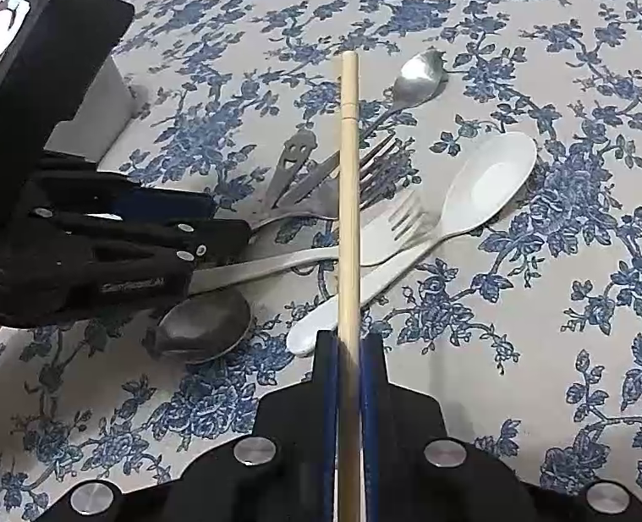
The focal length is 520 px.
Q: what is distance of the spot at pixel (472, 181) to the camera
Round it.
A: 25 centimeters
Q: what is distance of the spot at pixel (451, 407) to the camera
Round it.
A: 20 centimeters
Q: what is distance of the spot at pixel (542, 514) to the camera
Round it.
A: 7 centimeters
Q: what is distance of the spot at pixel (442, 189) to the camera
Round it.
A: 26 centimeters
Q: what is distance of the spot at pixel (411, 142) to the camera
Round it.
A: 29 centimeters
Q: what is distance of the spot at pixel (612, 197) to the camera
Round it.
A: 24 centimeters
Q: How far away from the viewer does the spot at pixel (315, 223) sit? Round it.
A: 27 centimeters
